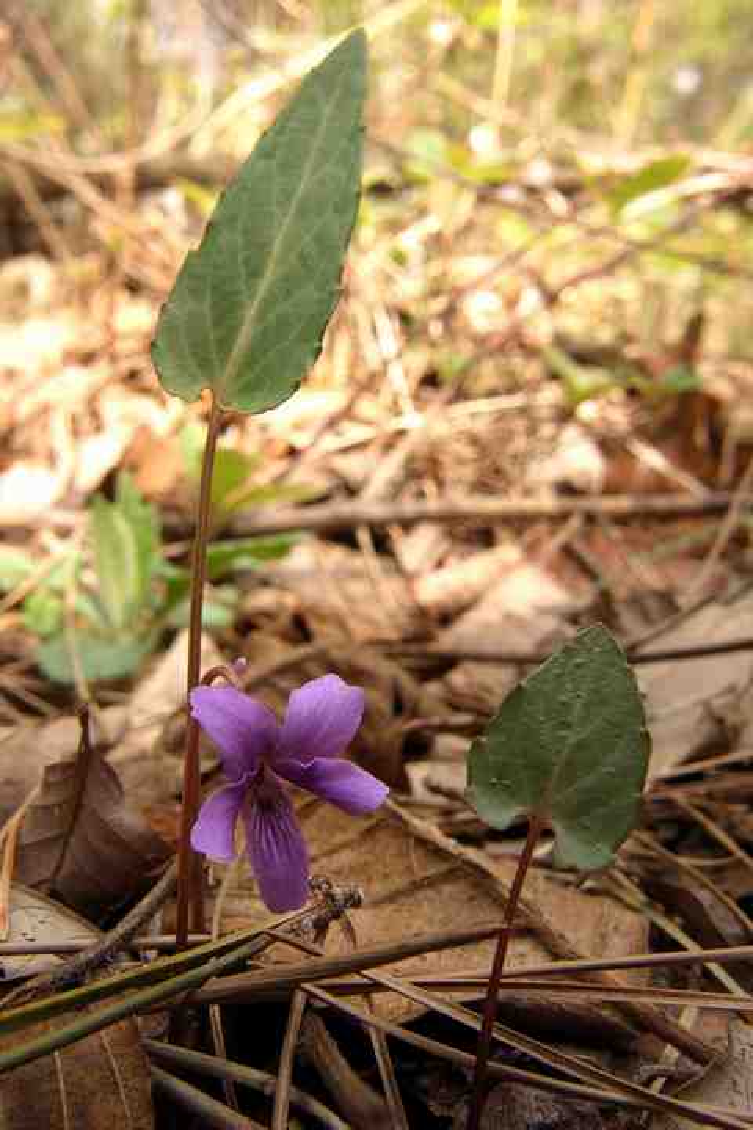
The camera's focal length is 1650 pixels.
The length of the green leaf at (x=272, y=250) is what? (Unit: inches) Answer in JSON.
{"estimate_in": 1.4}
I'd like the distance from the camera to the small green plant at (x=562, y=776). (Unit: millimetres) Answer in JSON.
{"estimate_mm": 146}
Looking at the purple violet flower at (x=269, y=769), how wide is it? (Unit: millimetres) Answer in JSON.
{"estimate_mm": 19}
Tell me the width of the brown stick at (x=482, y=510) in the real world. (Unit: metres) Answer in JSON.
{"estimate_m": 0.005}
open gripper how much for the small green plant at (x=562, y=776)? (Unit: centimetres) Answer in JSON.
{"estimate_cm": 1.5}
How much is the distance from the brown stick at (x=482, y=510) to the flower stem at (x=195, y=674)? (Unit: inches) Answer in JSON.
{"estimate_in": 7.5}
